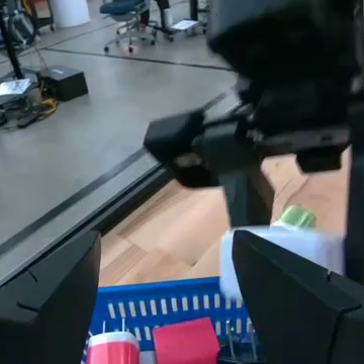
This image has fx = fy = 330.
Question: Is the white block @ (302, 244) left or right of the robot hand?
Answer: right

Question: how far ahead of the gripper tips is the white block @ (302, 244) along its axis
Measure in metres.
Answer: 0.007 metres

